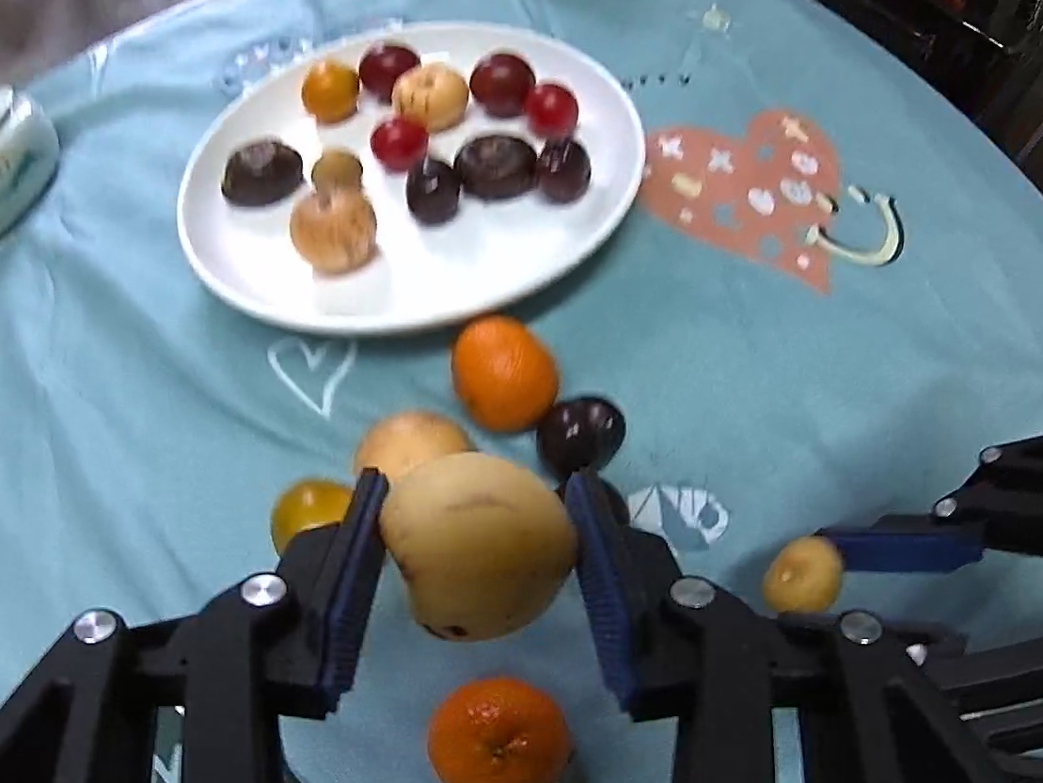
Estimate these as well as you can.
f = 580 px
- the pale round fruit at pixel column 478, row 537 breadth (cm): 3
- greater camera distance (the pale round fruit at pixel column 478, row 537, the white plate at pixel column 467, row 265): white plate
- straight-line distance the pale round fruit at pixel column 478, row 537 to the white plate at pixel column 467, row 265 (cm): 19
